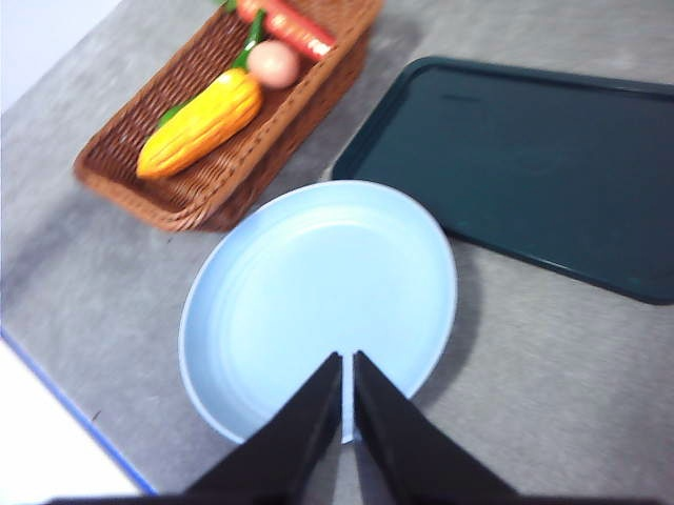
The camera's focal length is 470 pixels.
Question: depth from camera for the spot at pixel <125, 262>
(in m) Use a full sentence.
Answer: In camera coordinates, the spot at pixel <125, 262> has a depth of 0.438 metres.

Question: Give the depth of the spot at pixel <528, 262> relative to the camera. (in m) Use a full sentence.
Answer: In this image, the depth of the spot at pixel <528, 262> is roughly 0.306 metres.

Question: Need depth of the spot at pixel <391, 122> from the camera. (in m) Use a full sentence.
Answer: The spot at pixel <391, 122> appears at a camera distance of 0.418 metres.

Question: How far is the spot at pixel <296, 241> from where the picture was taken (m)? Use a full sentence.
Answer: Judging by eye, the spot at pixel <296, 241> is 0.379 metres from the camera.

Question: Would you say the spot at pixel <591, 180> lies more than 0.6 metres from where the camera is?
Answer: no

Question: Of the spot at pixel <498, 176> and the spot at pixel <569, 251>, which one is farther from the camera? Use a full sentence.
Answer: Of the spot at pixel <569, 251> and the spot at pixel <498, 176>, the more distant from the viewpoint is the spot at pixel <498, 176>.

